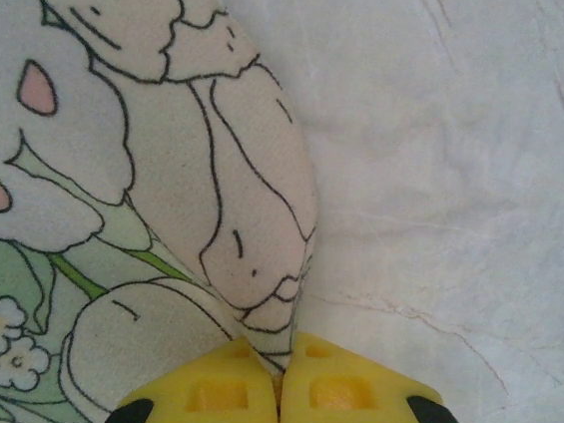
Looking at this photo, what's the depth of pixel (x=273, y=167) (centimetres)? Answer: Roughly 7.4 centimeters.
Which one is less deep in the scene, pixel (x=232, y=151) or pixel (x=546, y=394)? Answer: Pixel (x=232, y=151).
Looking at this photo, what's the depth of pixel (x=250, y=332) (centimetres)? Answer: Roughly 7.8 centimeters.
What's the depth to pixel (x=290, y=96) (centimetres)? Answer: Roughly 8.0 centimeters.
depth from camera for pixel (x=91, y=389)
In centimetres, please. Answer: Roughly 9.0 centimeters.
